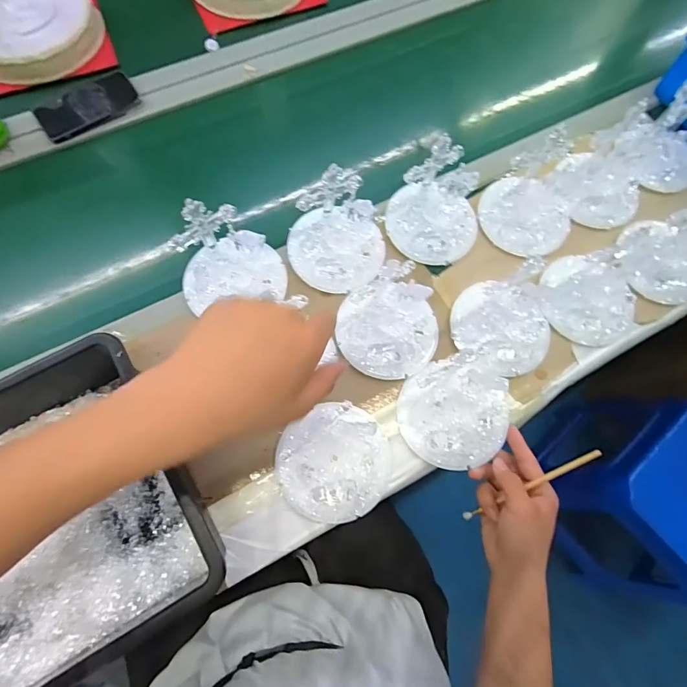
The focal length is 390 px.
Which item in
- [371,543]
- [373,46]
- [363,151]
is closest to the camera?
[371,543]

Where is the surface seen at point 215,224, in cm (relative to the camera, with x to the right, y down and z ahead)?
(-15.1, -14.1, 46.5)

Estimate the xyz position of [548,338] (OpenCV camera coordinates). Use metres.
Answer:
(0.264, -0.006, 0.508)

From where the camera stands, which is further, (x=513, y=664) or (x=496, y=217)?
(x=496, y=217)

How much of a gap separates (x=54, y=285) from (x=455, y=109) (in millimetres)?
756

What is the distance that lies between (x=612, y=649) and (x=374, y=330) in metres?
1.184

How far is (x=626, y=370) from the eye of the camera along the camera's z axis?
1.120m

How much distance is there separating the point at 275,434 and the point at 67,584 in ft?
0.824

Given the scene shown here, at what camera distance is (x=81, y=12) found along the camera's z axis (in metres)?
0.629

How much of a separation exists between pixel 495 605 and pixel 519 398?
0.230 metres

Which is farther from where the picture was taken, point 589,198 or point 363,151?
point 363,151

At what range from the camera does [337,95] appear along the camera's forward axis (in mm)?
700

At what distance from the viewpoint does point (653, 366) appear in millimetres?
1037

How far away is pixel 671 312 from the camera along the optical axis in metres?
0.563

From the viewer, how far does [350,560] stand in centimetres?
55.6

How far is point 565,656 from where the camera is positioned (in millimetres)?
1109

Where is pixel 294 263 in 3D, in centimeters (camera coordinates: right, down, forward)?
(-6.6, -10.7, 53.0)

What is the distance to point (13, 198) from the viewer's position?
1.899ft

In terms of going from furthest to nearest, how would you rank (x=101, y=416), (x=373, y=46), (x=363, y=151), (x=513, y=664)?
1. (x=363, y=151)
2. (x=373, y=46)
3. (x=513, y=664)
4. (x=101, y=416)

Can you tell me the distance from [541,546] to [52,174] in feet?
2.642

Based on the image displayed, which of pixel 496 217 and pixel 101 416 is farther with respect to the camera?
pixel 496 217

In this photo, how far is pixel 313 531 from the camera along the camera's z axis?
17.16 inches

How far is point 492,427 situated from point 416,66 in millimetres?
608
